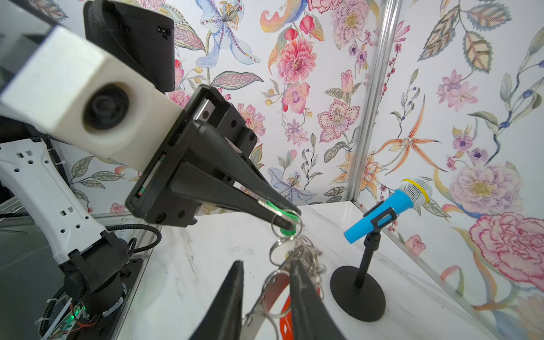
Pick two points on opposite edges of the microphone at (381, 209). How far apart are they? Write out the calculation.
Actual size: about 15.4 cm
Opposite edges: (352, 226), (428, 184)
Size in the image = sqrt((428 - 352)^2 + (226 - 184)^2) = 87 px
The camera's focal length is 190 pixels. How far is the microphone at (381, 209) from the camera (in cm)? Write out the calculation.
Depth = focal length * actual size / size in the image = 190 * 15.4 / 87 = 33.6 cm
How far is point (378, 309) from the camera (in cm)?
39.6
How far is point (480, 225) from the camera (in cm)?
42.8
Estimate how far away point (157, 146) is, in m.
0.13
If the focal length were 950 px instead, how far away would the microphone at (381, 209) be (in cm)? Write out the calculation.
Depth = focal length * actual size / size in the image = 950 * 15.4 / 87 = 168.2 cm
